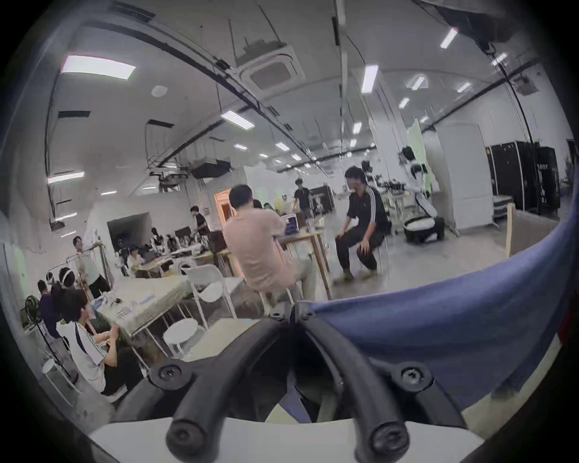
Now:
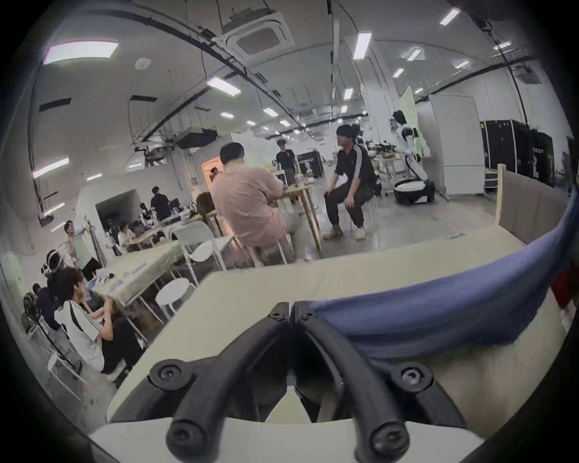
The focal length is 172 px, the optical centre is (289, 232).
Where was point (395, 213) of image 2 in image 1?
[405, 253]
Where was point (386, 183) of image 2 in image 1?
[396, 220]
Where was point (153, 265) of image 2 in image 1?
[161, 298]
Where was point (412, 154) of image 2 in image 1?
[422, 192]
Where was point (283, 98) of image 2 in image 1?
[294, 132]
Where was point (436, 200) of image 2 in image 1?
[446, 236]
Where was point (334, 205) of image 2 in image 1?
[345, 249]
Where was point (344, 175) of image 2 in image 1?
[356, 218]
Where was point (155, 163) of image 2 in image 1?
[169, 189]
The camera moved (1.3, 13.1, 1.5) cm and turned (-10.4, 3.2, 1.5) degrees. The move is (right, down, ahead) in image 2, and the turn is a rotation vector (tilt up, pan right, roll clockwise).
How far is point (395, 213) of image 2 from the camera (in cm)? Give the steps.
In image 1: (405, 253)
Lens distortion: too large to triangulate
Depth ≈ 221.4 cm
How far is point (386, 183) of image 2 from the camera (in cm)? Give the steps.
In image 1: (396, 220)
Lens distortion: too large to triangulate
Depth ≈ 334.8 cm
